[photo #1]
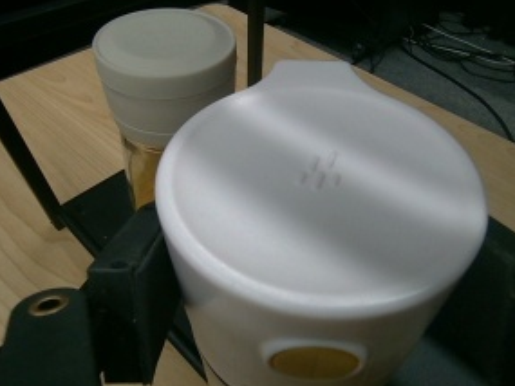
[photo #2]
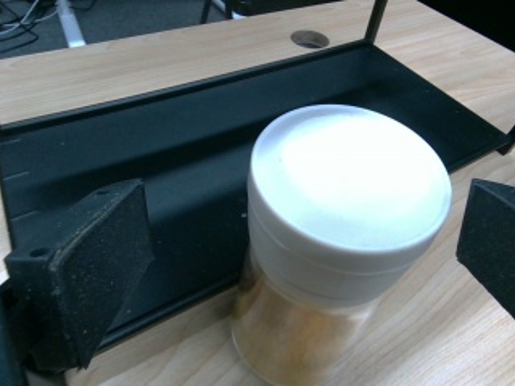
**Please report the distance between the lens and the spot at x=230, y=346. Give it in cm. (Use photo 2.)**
19.5

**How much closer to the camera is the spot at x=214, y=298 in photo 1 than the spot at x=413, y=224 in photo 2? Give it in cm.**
2.0

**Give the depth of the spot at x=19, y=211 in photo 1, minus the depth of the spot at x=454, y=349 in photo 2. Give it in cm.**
8.8

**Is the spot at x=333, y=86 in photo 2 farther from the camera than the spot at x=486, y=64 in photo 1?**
no

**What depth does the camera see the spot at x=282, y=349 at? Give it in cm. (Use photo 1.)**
6.4

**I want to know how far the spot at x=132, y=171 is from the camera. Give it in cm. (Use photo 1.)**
19.3

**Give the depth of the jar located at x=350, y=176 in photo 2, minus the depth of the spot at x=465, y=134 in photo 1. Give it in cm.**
-27.5

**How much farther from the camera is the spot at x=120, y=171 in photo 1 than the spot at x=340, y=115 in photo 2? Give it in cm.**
18.8

